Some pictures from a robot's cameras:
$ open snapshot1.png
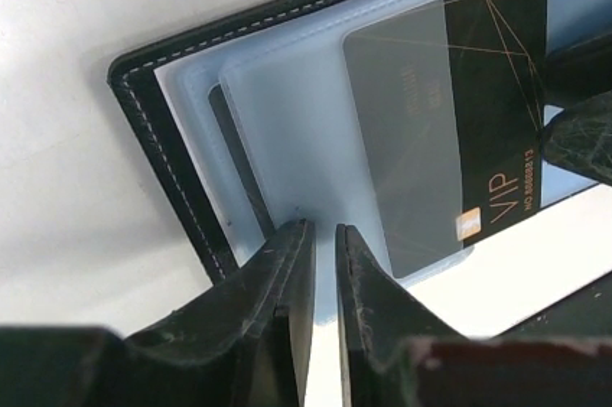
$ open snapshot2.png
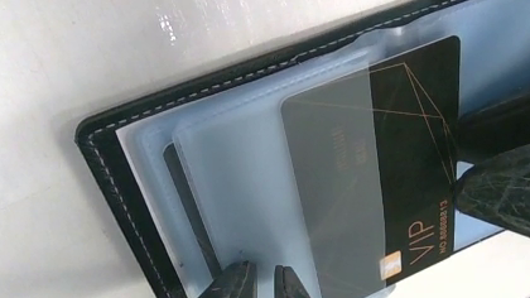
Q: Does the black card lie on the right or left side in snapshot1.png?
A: right
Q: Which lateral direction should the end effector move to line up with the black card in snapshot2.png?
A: right
